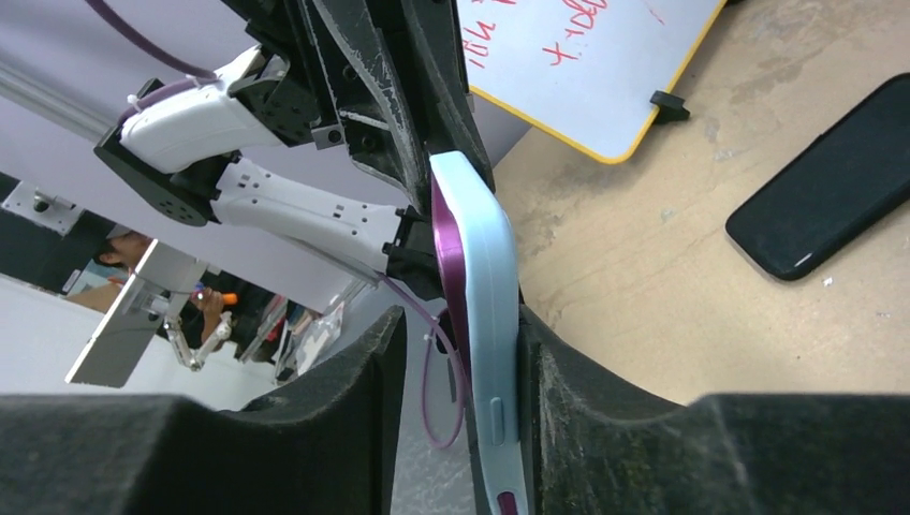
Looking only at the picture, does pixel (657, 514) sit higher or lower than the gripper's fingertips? Pixel (657, 514) is lower in the picture.
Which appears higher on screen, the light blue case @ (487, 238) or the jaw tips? In the photo, the light blue case @ (487, 238) appears higher than the jaw tips.
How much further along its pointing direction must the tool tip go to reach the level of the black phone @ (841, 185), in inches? Around 6.1in forward.
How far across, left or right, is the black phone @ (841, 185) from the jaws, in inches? 10.1in to the right, roughly.
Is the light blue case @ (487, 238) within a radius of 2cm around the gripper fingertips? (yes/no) No.
